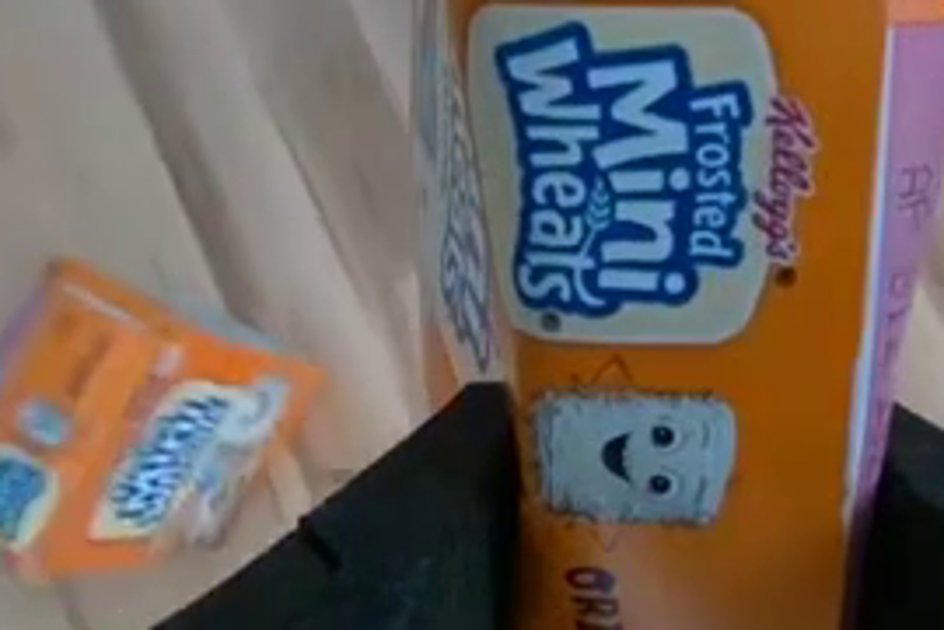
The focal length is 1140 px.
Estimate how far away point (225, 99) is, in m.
0.427
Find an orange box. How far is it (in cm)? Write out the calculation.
Location: (124, 411)
Edges: (18, 568), (194, 319)
Apparent size = sqrt((194 - 18)^2 + (568 - 319)^2) = 305 px
True size: about 7.3 cm
Distance from the camera = focal length * true size / apparent size = 1140 * 7.3 / 305 = 27.3 cm
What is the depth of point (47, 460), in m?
0.278
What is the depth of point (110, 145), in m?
0.427
